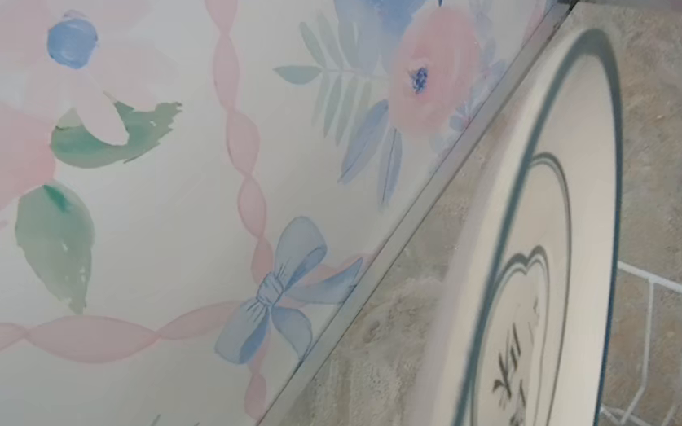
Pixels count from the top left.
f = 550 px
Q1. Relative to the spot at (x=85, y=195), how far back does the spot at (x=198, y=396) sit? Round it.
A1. The spot at (x=198, y=396) is farther by 4 in.

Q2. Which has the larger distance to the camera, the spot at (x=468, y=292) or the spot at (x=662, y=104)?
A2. My answer is the spot at (x=662, y=104).

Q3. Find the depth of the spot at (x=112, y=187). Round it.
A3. I'd estimate 16 in.

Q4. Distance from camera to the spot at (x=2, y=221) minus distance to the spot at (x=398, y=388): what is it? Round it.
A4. About -5 in.

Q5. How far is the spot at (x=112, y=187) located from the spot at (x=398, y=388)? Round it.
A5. ~11 in

